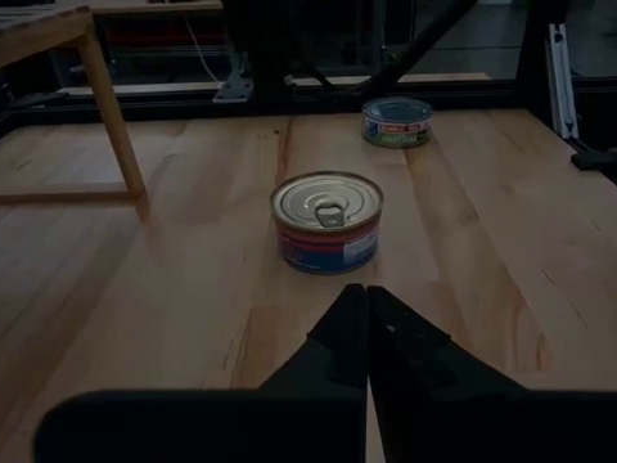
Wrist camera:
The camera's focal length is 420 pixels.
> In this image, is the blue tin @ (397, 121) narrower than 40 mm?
Nope
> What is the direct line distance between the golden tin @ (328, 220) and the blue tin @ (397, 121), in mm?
233 mm
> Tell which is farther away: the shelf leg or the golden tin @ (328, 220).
The shelf leg
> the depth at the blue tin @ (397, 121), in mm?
476 mm
